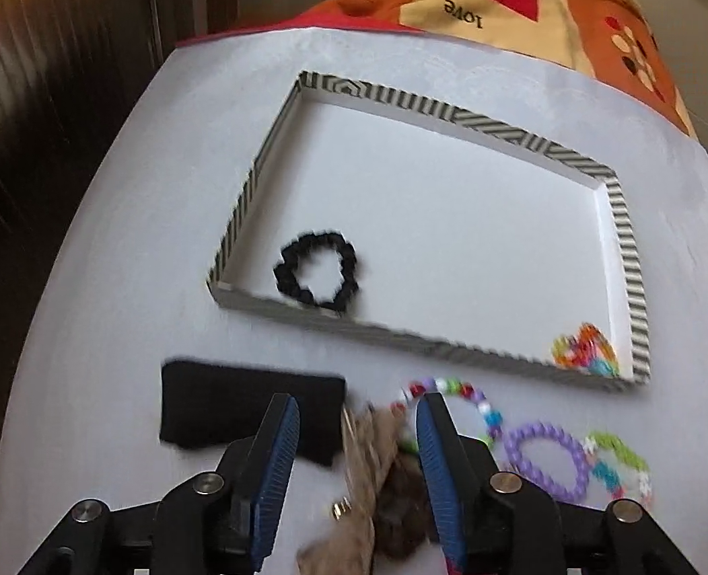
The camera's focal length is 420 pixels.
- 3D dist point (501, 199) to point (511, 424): 20.1 centimetres.
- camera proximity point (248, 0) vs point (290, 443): Point (290, 443).
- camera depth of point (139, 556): 6.2 centimetres.
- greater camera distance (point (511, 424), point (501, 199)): Point (501, 199).
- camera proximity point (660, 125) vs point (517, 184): Point (517, 184).
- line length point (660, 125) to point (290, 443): 61.6 centimetres.
